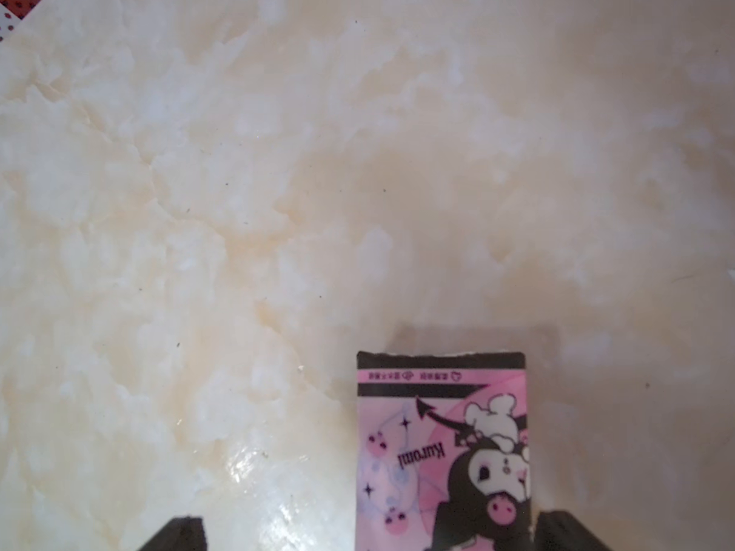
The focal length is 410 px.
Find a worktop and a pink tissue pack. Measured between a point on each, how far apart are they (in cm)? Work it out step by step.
Worktop: at (283, 525), depth ≈ 15.3 cm
Pink tissue pack: at (441, 492), depth ≈ 11.8 cm
Gap in the image plane ≈ 5.8 cm
Depth gap = 15.3 - 11.8 = 3.5 cm
Total distance = √(gap in the image plane² + depth gap²) = √(5.8² + 3.5²) = 6.8 cm
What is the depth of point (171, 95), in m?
0.197
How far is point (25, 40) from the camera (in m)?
0.230
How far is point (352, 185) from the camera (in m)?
0.168
